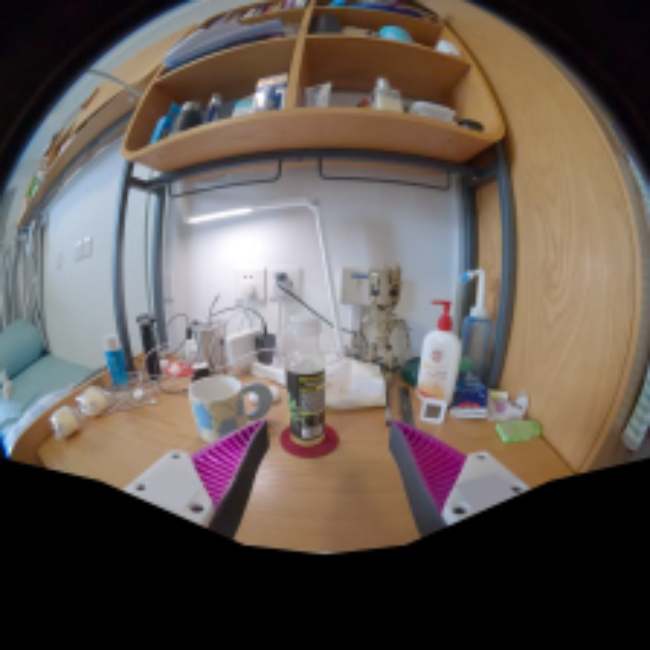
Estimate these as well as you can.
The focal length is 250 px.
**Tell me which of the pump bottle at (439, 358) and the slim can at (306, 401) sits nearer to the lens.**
slim can

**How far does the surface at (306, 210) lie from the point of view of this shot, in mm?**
601

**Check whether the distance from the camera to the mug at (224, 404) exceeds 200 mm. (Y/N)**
Y

